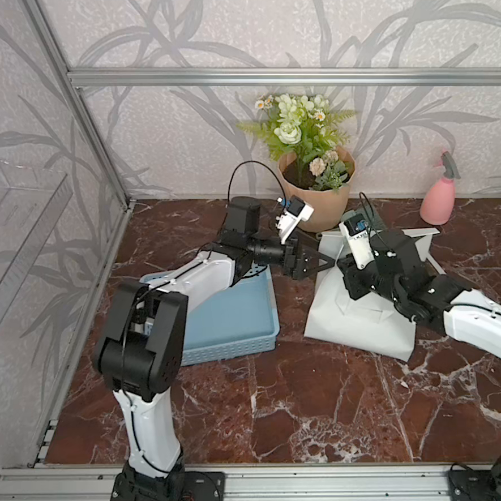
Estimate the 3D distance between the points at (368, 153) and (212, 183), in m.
0.465
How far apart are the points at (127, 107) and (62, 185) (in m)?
0.361
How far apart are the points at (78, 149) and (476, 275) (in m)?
1.054
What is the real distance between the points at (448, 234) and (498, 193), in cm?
25.8
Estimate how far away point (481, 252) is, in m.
1.112
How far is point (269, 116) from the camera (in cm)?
95.6
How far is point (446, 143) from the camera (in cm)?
114.3
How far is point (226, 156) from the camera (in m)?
1.170
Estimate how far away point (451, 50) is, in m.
0.944
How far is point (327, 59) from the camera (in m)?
0.959
